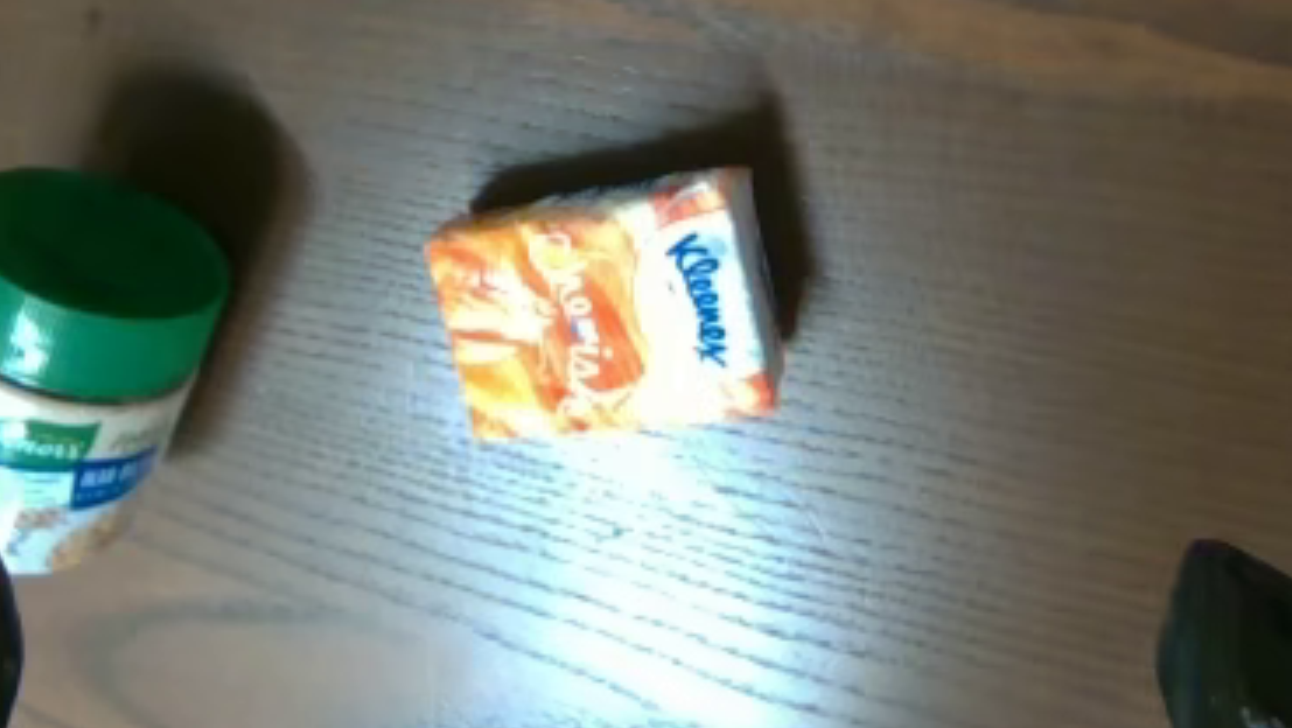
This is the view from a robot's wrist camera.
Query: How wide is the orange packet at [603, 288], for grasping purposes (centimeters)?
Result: Roughly 5.1 centimeters.
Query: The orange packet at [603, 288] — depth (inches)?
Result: Roughly 9.7 inches.
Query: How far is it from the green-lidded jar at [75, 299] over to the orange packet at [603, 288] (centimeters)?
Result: Roughly 11.9 centimeters.
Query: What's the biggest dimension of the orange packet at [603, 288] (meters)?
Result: Roughly 0.073 meters.
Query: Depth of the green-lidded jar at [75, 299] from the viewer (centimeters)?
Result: Roughly 25.5 centimeters.
